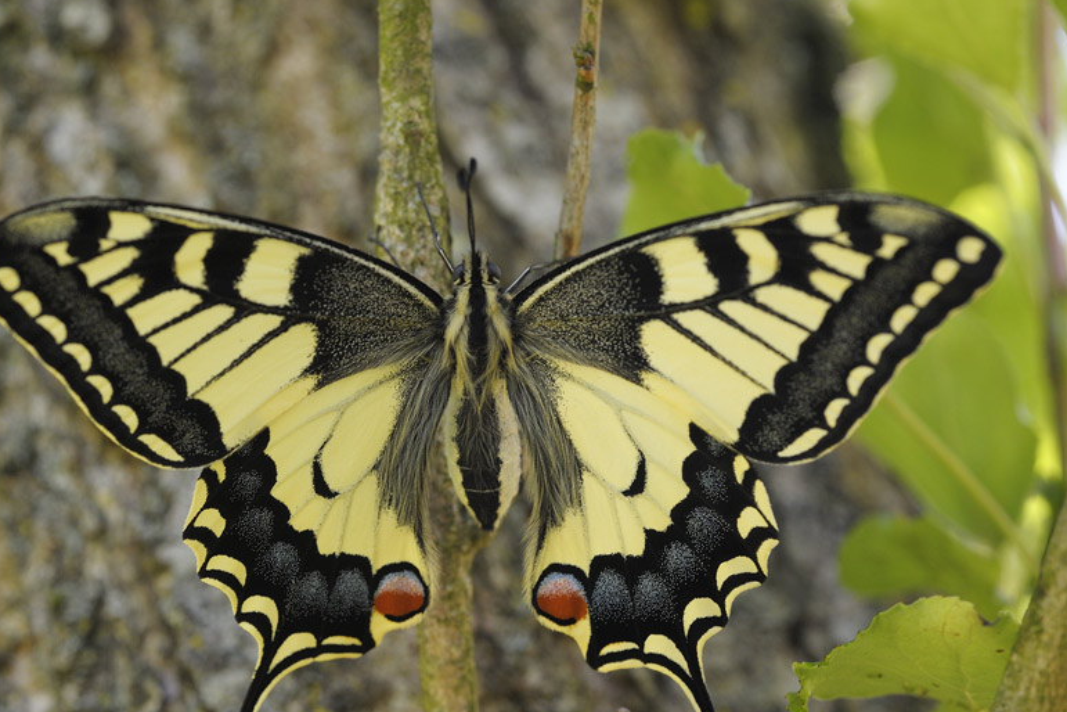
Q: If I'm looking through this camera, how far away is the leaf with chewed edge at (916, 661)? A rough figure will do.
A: 11 centimeters
